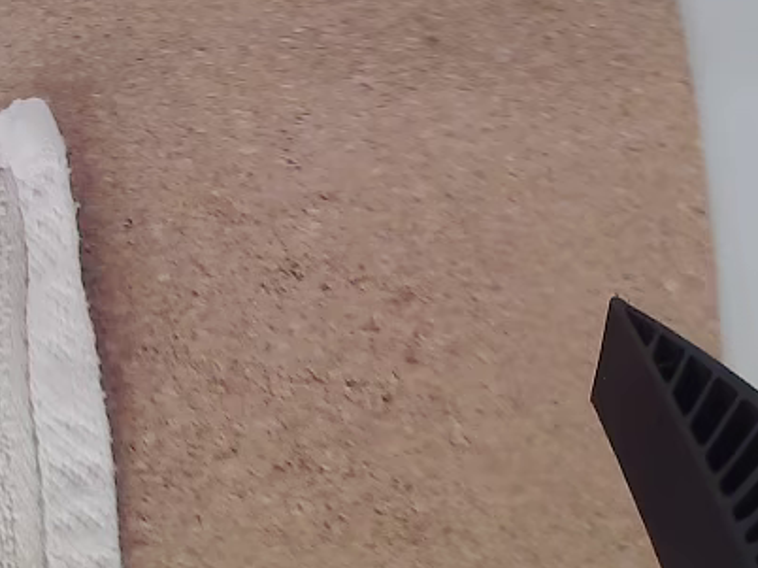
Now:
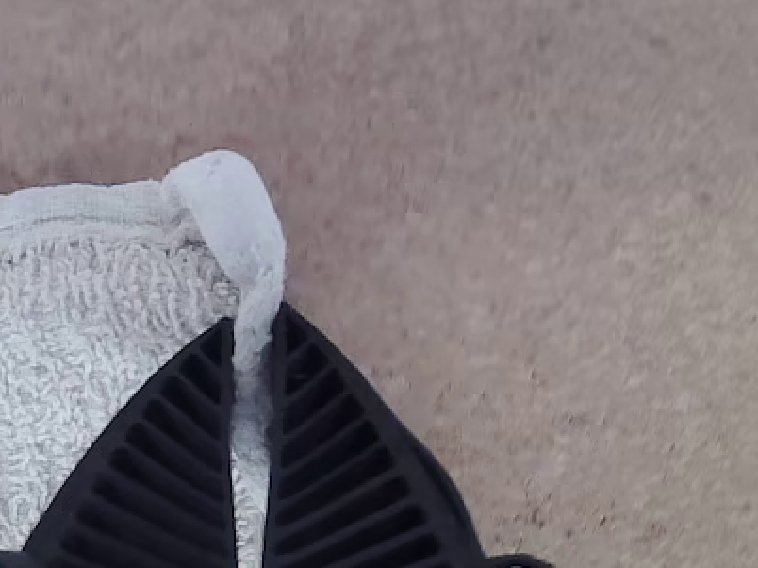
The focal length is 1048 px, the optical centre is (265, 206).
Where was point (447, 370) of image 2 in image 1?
[222, 157]
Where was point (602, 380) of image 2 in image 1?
[346, 167]
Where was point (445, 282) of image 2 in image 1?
[221, 96]
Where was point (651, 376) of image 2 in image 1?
[389, 166]
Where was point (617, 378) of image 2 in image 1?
[359, 166]
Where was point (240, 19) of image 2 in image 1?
out of view
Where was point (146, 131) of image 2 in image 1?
[29, 10]
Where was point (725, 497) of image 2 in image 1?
[469, 271]
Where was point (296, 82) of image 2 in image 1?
out of view
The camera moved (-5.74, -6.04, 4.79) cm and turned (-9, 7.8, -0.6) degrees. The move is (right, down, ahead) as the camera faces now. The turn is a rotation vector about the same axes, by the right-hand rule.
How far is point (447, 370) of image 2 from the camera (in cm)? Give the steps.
Match in image 1: (222, 157)
Lens distortion: small
With the camera's turn undone = (222, 157) rotated by (9, -7.8, 0.6) degrees = (76, -14)
Parallax in y = -14 - 370 = -384 px
Pixels from centre = -14 - 206 = -220 px
Depth = (focal length * move down - pixels from centre * move ahead) / parallax = (1048 * (-6.04) - (-220) * 4.79) / (-384) = (-6329.92 - (-1053.8)) / (-384) = -5276.12 / (-384) = 13.7 cm
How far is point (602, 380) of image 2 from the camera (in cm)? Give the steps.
Match in image 1: (346, 167)
Lens distortion: too large to triangulate
Depth by eye ~ 13.6 cm
